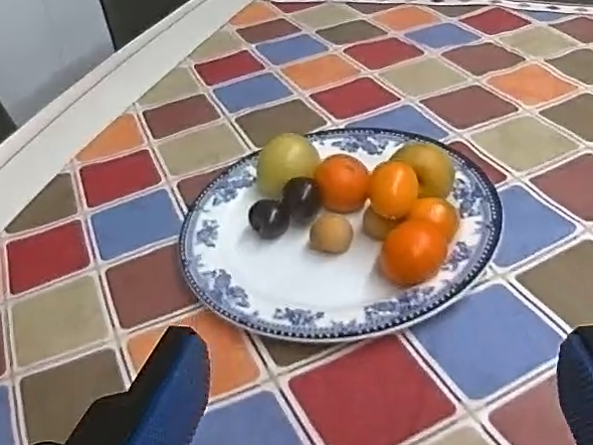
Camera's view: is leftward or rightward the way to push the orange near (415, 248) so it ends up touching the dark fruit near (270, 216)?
leftward

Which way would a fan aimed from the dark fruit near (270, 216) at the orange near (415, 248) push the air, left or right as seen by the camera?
right

